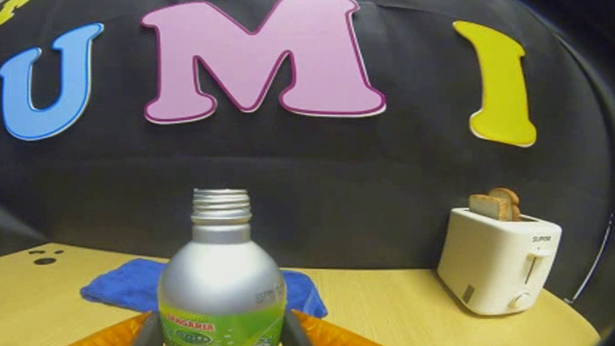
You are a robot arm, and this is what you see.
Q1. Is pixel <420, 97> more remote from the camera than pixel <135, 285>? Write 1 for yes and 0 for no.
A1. 1

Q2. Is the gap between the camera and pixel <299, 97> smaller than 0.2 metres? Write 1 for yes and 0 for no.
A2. 0

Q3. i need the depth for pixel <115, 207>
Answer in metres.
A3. 0.410 metres

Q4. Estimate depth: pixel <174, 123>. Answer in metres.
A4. 0.387 metres

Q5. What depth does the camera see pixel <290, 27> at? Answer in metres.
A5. 0.372 metres

